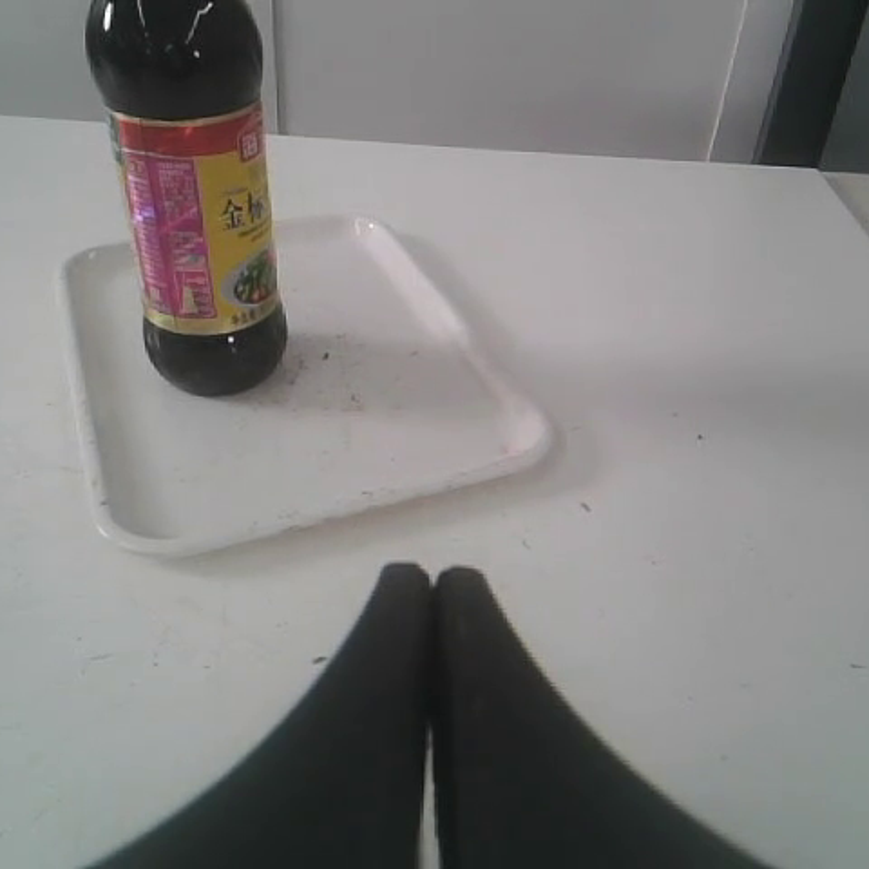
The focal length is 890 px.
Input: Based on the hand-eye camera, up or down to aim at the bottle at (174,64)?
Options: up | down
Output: up
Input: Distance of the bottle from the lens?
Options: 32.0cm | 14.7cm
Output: 32.0cm
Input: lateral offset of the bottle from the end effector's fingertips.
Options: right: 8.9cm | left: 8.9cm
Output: left: 8.9cm
